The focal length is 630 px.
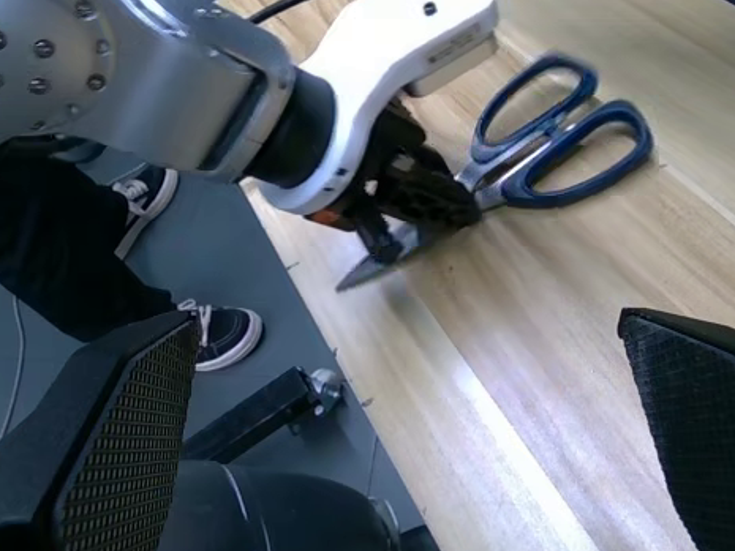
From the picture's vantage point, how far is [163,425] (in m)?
0.09

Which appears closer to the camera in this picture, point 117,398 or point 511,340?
point 117,398

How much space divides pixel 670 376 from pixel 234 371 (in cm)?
116.2

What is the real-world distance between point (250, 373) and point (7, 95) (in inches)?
41.23

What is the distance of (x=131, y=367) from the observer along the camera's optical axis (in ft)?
0.25

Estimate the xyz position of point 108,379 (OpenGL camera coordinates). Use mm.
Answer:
(-31, -12, -73)

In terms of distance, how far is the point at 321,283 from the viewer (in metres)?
0.35

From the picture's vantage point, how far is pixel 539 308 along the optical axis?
0.30 metres

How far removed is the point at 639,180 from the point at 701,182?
27 mm

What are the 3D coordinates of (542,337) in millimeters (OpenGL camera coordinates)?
(82, -29, -294)

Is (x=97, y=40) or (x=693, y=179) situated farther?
(x=693, y=179)

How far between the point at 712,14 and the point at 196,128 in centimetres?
29.8

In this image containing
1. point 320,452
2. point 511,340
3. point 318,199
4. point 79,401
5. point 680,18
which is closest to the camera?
point 79,401

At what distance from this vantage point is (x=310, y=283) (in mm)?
356

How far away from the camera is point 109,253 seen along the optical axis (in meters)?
1.11

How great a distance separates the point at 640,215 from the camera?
30.6 centimetres

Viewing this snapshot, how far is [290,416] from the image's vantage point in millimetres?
1000

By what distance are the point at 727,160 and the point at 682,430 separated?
0.865ft

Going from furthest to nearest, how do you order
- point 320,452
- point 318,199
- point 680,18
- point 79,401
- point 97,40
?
point 320,452, point 680,18, point 318,199, point 97,40, point 79,401

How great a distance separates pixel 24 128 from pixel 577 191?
0.25 m

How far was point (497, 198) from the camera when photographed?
0.34m

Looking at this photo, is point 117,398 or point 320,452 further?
point 320,452

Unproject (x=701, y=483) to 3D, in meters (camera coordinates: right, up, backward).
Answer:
(0.044, -0.027, -0.082)
